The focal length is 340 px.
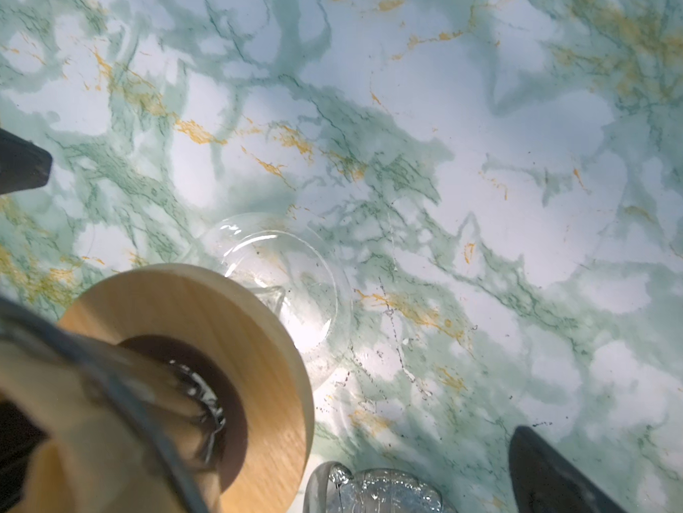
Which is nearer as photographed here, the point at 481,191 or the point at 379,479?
the point at 481,191

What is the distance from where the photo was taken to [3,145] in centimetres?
11.8

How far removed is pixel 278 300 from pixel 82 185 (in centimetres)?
16.4

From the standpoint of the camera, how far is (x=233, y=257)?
23.6 cm

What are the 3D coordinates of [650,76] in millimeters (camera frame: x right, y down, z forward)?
(167, -92, 181)

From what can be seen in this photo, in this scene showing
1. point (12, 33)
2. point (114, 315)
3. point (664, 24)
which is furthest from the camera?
point (12, 33)

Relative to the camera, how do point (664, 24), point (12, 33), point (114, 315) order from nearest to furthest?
point (114, 315) → point (664, 24) → point (12, 33)

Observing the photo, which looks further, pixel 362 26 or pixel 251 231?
pixel 251 231

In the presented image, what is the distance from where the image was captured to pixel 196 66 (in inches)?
8.61

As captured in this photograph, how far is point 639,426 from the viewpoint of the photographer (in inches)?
8.37

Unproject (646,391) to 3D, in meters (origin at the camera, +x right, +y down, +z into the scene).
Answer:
(0.189, 0.078, 0.208)

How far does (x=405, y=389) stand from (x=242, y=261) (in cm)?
14.0

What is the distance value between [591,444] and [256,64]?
31.4 centimetres

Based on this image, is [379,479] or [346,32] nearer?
[346,32]

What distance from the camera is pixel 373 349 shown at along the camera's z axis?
0.231 metres

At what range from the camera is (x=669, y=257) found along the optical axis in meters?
0.194

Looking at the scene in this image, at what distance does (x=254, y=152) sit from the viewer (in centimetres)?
22.2

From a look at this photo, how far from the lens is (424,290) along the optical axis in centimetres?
21.9

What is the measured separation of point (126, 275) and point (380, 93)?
165mm

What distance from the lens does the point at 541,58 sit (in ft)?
0.615

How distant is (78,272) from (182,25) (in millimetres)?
185

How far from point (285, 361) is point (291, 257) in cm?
12.7

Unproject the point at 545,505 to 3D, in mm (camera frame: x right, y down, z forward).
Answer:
(49, 57, 82)
